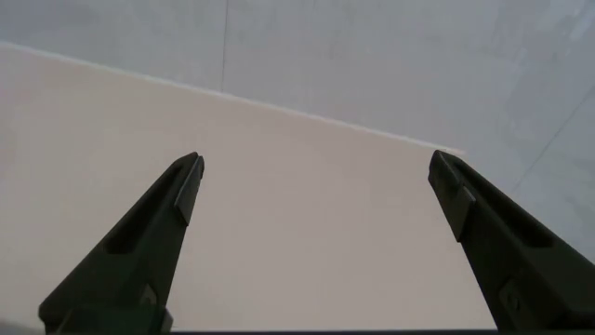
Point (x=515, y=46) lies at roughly 0.587 m from the camera.
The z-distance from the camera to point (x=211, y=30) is 0.601 m.
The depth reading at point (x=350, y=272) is 0.350 m.
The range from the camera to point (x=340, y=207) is 0.417 m.
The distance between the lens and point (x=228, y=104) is 0.552 m.
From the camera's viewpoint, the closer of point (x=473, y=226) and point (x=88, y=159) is point (x=473, y=226).
